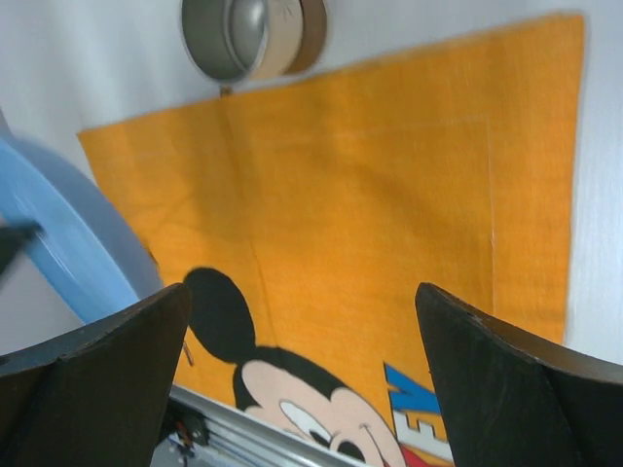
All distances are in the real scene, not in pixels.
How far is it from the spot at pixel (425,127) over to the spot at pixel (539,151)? 2.9 in
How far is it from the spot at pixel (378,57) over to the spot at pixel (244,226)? 8.5 in
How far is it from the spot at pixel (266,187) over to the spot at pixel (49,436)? 12.3 in
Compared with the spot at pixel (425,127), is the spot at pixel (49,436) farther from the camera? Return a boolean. false
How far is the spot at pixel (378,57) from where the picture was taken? 10.6 in
